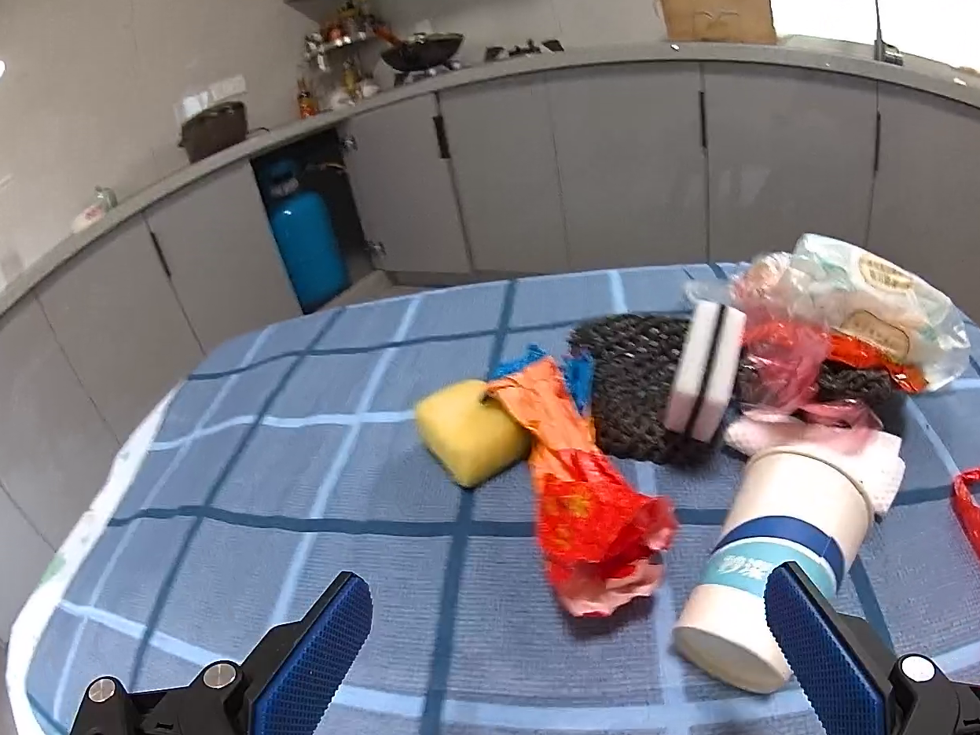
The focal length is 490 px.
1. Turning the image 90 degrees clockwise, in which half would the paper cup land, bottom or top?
bottom
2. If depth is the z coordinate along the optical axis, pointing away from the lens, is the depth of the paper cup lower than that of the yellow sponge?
yes
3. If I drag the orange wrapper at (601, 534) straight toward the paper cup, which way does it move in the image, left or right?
right
